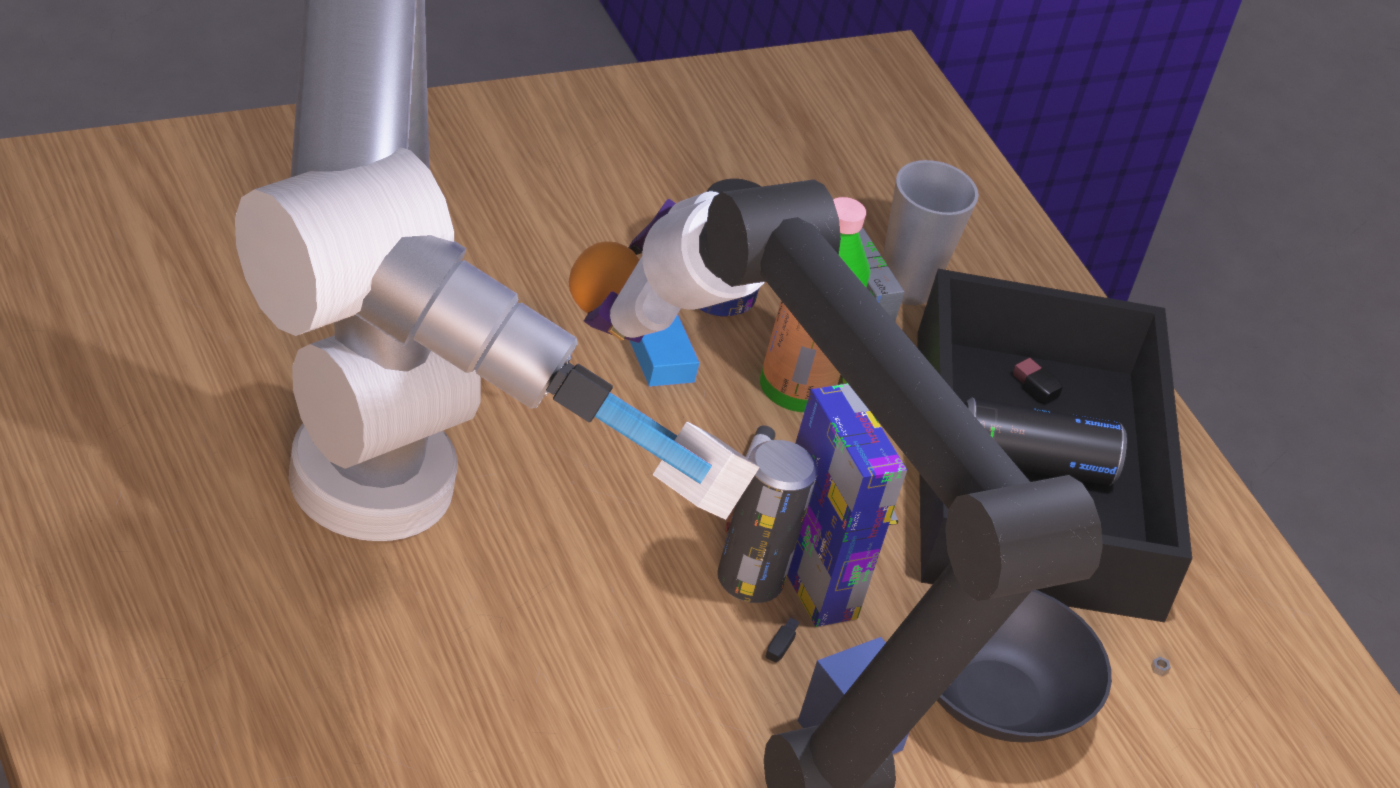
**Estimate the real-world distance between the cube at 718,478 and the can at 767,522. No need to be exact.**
Best guess: 1 ft.

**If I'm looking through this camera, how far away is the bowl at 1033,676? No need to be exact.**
Maybe 8 ft.

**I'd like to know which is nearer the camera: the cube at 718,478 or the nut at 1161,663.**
Pretty sure it's the cube.

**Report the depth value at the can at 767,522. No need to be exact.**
7 ft or so.

